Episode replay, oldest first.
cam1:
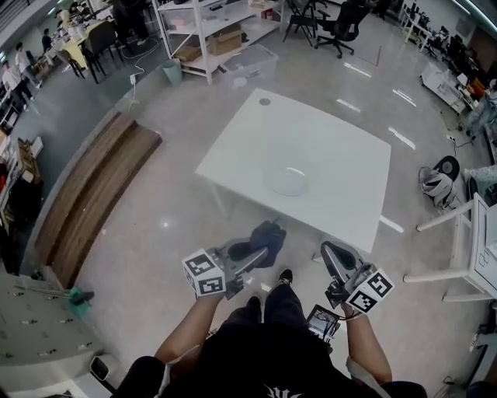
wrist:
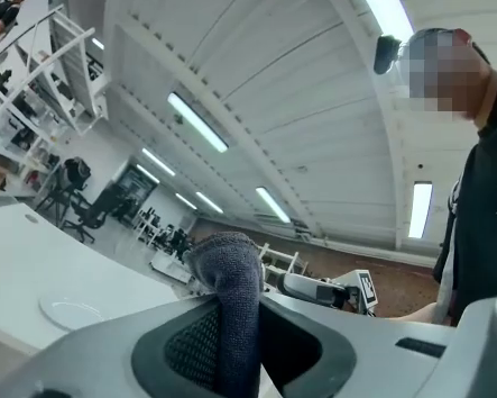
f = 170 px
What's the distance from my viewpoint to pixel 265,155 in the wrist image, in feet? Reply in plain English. The camera's distance to pixel 265,155 in the wrist image comes out to 10.2 feet.
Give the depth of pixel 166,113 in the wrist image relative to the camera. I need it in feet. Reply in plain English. Measured from the camera, pixel 166,113 in the wrist image is 10.9 feet away.
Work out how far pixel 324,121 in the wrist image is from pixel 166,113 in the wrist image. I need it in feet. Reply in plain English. The vector from pixel 324,121 in the wrist image to pixel 166,113 in the wrist image has a length of 10.4 feet.
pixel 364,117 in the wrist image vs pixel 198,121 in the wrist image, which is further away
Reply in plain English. In terms of distance to the camera, between pixel 364,117 in the wrist image and pixel 198,121 in the wrist image the larger belongs to pixel 198,121 in the wrist image.
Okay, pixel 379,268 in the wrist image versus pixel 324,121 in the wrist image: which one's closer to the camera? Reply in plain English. Of pixel 379,268 in the wrist image and pixel 324,121 in the wrist image, the shallower in depth is pixel 324,121 in the wrist image.
